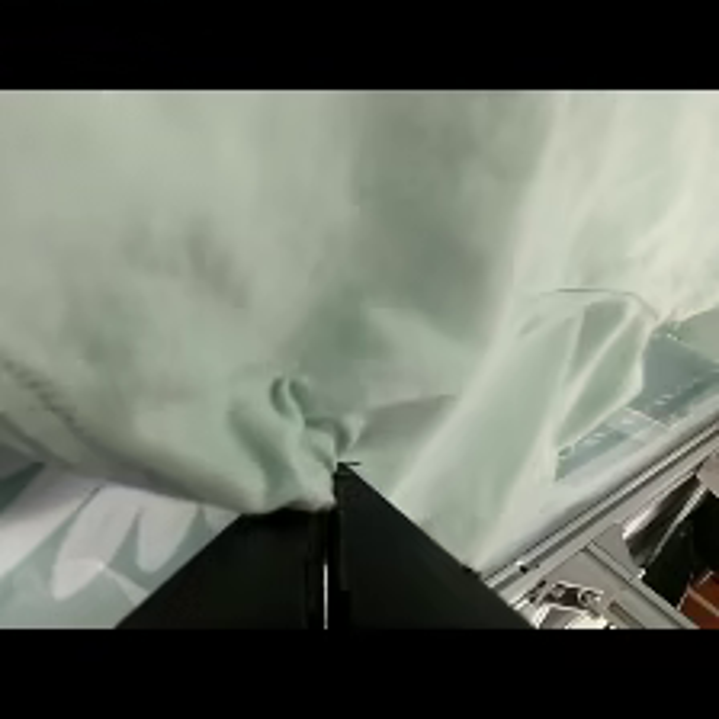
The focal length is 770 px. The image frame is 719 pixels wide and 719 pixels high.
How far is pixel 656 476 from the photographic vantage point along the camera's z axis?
0.460 m

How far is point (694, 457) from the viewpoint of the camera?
0.489 m

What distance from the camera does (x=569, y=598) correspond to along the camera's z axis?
39.7cm

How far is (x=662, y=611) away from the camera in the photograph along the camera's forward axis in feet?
1.277

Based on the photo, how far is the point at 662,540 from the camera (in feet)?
1.941

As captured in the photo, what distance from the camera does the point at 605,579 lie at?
399 mm

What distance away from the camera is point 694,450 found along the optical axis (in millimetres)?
487
